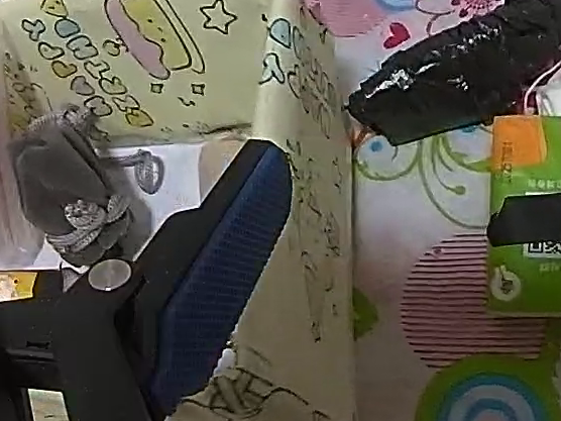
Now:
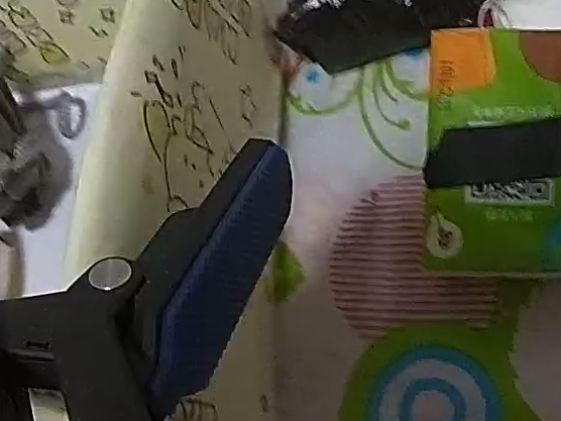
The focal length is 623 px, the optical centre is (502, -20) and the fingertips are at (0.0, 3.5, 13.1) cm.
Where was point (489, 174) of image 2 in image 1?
[542, 234]
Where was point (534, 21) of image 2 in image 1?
out of view
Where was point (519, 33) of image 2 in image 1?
out of view
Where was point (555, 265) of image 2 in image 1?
out of view
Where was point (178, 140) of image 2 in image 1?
[303, 206]
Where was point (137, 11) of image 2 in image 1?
[270, 103]
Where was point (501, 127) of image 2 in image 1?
[552, 196]
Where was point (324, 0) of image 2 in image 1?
[392, 83]
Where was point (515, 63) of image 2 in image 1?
out of view
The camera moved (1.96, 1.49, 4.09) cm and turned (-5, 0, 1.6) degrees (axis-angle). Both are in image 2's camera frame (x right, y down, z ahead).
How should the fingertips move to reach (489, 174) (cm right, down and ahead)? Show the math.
Same point in image 1: (542, 234)
Lens distortion: too large to triangulate
Estimated depth ≈ 16.6 cm
Right of the camera = (x - centre x) × depth / focal length = (489 - 502) × 16.6 / 623 = -0.3 cm
Down from the camera = (y - centre y) × depth / focal length = (174 - (-20)) × 16.6 / 623 = 5.2 cm
From the fingertips = (right, down, depth) - fingertips = (-0.3, 5.2, 16.6) - (0.0, 3.5, 13.1) = (-0.3, 1.7, 3.5) cm
Is that point where the fingertips would close? no
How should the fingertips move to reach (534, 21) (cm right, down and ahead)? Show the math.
Same point in image 1: out of view, so can't triangulate
Estimated depth ≈ 21.5 cm
Right of the camera = (x - centre x) × depth / focal length = (534 - 502) × 21.5 / 623 = 1.1 cm
Down from the camera = (y - centre y) × depth / focal length = (21 - (-20)) × 21.5 / 623 = 1.4 cm
From the fingertips = (right, down, depth) - fingertips = (1.1, 1.4, 21.5) - (0.0, 3.5, 13.1) = (1.1, -2.1, 8.4) cm
Is that point where the fingertips would close? no
